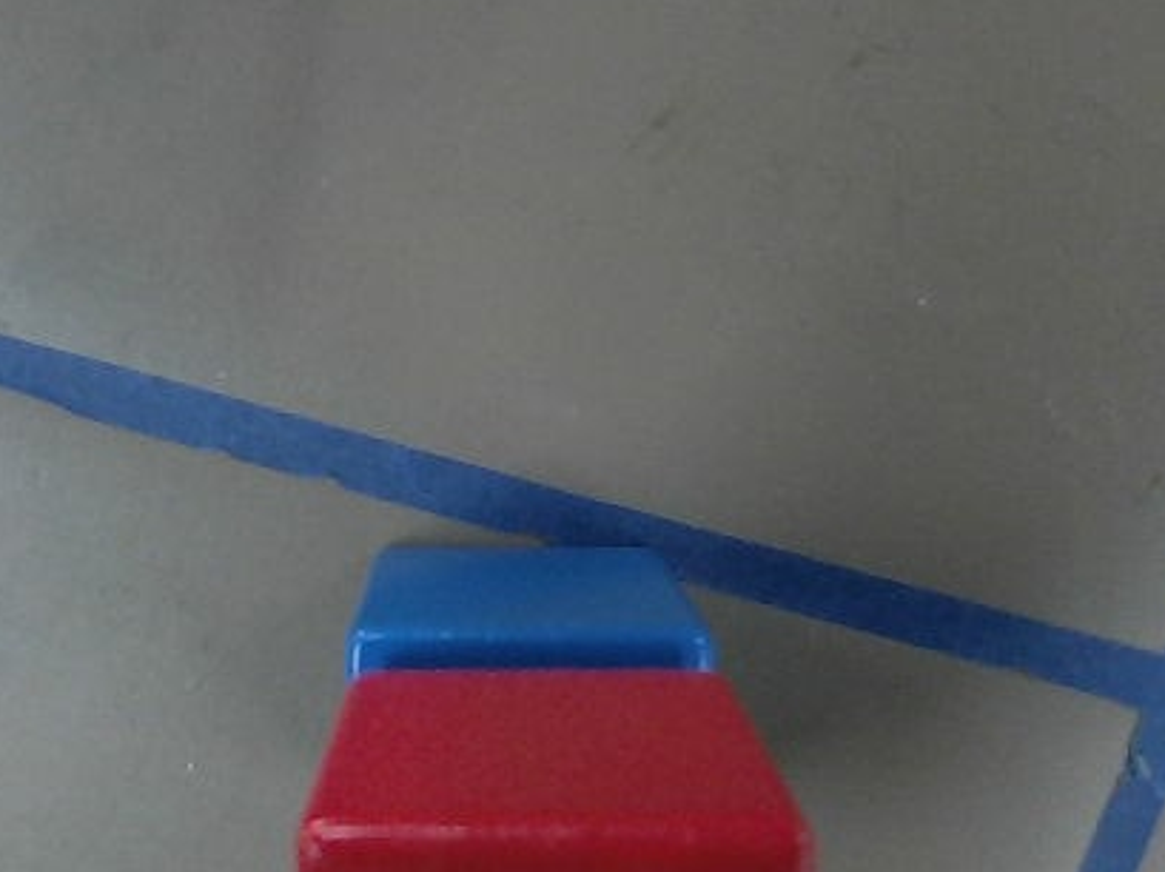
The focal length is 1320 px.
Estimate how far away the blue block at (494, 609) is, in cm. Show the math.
True span ≈ 4.8 cm
Edges: (358, 613), (694, 605)
Span in the image = √((694 - 358)² + (613 - 605)²) = 336 px
Depth = focal length · true span / span in the image = 1320 · 4.8 / 336 = 18.9 cm
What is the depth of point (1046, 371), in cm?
21.8
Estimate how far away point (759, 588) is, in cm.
22.5
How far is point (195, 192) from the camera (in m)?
0.215
